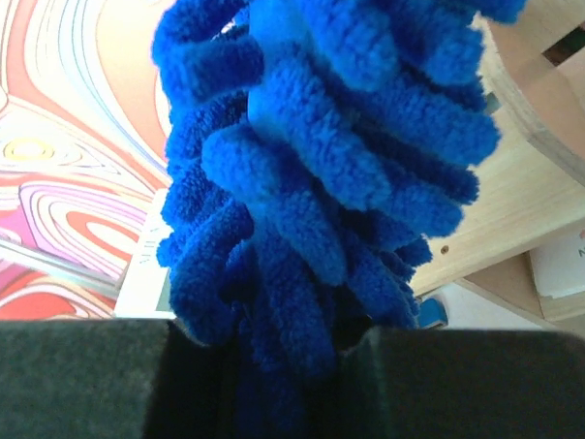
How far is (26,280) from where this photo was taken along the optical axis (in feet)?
2.90

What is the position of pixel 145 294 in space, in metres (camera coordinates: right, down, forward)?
(-0.158, 0.080, 0.408)

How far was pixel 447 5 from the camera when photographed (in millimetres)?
72

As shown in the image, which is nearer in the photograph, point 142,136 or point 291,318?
point 291,318

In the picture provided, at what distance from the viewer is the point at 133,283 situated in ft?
1.37

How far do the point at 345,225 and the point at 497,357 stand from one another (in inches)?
2.24

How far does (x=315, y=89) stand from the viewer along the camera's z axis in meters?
0.07

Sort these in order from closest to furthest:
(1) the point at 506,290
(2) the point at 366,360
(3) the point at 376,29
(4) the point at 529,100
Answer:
(2) the point at 366,360
(3) the point at 376,29
(4) the point at 529,100
(1) the point at 506,290

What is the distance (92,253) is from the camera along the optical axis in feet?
3.08

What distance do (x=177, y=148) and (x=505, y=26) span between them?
11.03 inches

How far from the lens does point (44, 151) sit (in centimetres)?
75.4

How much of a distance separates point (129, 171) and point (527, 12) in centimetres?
72.2

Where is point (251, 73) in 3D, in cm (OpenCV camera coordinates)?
(-0.8, -2.9, 7.5)

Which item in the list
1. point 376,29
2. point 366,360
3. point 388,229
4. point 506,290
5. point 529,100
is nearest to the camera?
point 366,360

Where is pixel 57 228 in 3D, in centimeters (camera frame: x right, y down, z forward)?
(-55.2, 2.0, 88.3)

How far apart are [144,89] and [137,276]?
403mm

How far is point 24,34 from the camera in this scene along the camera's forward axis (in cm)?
61.8

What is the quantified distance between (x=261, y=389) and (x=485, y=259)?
28.5 cm

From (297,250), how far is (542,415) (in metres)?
0.05

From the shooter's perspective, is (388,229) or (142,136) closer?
(388,229)

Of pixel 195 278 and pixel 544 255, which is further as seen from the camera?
pixel 544 255

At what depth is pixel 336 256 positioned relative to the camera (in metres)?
0.08

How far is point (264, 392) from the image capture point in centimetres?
7.3
